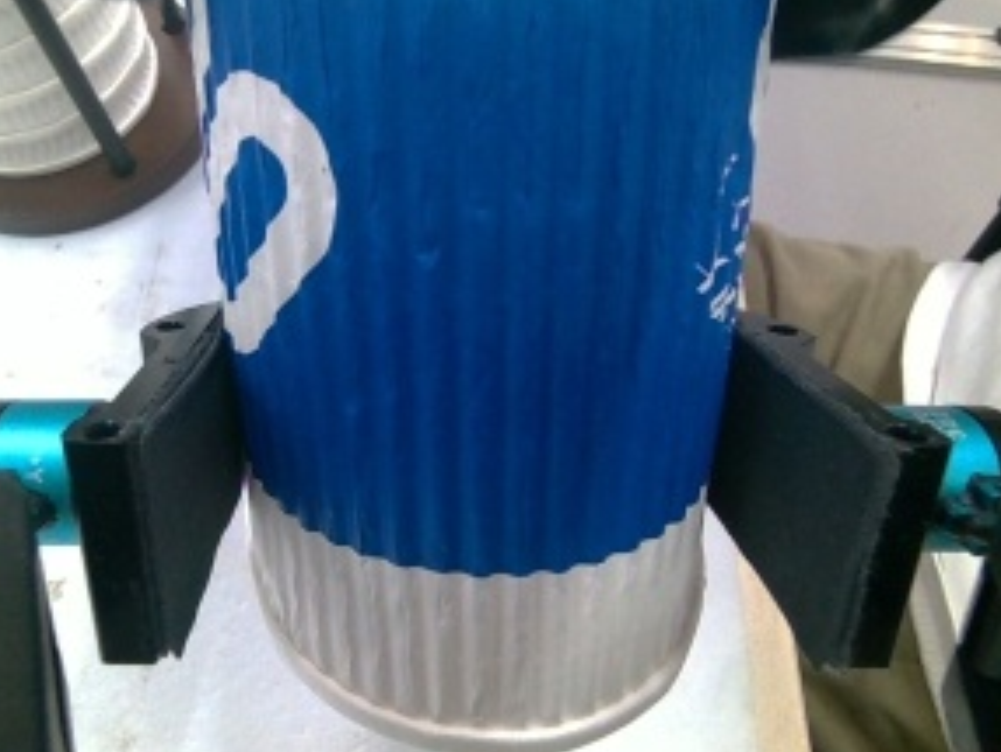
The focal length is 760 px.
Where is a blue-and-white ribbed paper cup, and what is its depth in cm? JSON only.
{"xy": [477, 89], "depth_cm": 5.7}
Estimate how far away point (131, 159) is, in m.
0.237
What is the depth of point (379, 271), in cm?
6.4
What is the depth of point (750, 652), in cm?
17.7
